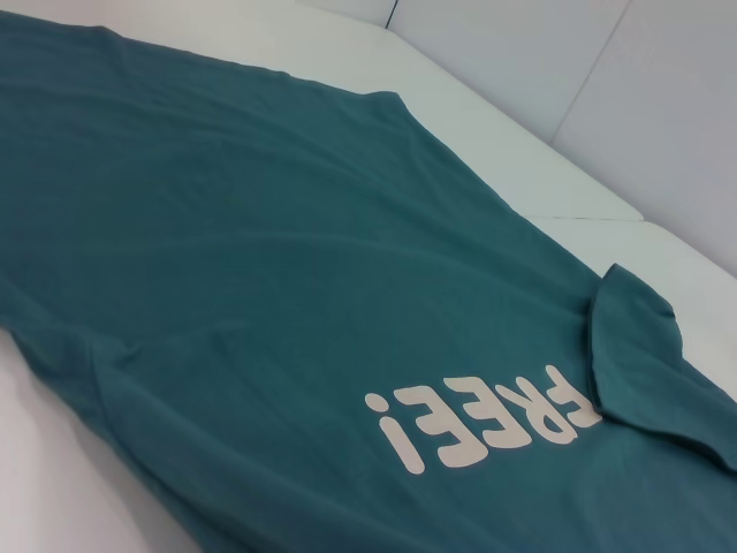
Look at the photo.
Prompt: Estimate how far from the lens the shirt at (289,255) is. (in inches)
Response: 17.5

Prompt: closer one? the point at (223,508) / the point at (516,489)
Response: point at (223,508)

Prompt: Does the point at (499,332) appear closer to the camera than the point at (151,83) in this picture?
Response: Yes

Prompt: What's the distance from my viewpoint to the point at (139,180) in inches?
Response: 17.6

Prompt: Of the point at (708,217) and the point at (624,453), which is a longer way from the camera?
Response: point at (708,217)

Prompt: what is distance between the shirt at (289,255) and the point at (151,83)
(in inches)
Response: 9.6

